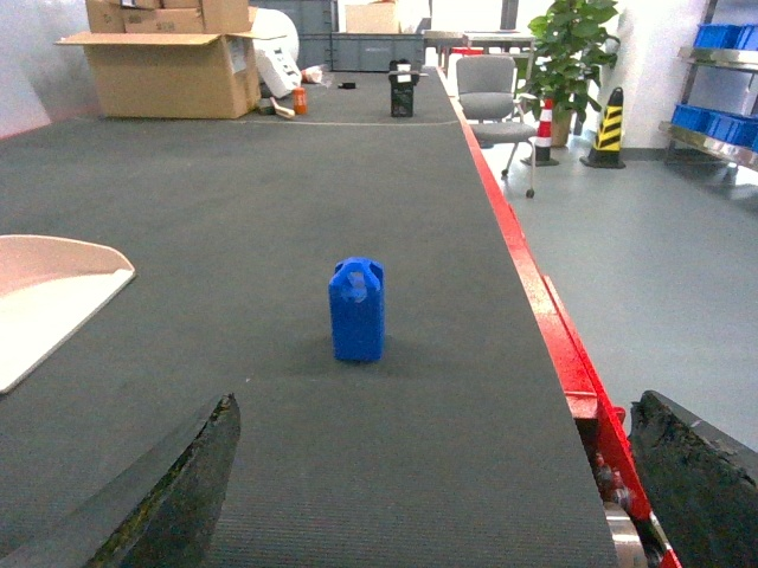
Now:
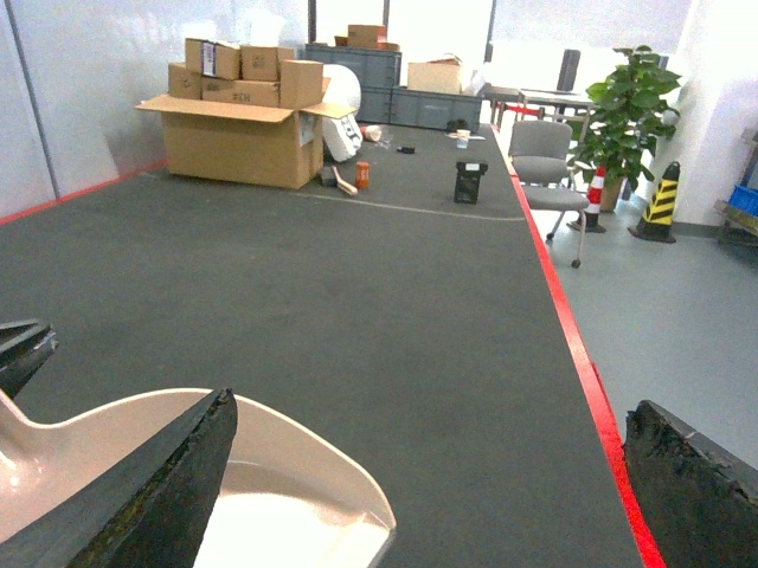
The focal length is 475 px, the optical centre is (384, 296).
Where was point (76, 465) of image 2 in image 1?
out of view
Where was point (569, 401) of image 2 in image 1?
[483, 229]
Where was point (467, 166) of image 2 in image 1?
[399, 78]
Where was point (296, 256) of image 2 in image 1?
[232, 161]
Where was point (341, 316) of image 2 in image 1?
[273, 194]
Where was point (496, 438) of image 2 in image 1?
[413, 254]
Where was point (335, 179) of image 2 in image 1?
[273, 106]
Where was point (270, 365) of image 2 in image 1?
[203, 228]
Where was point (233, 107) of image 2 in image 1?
[157, 36]
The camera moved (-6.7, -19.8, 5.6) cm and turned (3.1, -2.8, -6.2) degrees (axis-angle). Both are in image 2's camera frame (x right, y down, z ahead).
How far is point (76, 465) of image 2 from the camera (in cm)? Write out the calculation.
Match in image 1: out of view, so can't triangulate
Depth ~ 25.9 cm
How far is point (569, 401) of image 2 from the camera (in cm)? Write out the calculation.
Match in image 1: (483, 229)
Lens distortion: small
With the camera's turn undone = (483, 229) rotated by (-3.1, 2.8, 6.2) degrees = (512, 267)
Shift in y = 267 - 401 = -134 px
Pixels from centre = 267 - 296 = -29 px
Depth = (focal length * move down - pixels from centre * move ahead) / shift = (475 * (-19.8) - (-29) * 5.6) / (-134) = (-9405 - (-162.4)) / (-134) = -9242.6 / (-134) = 69.0 cm
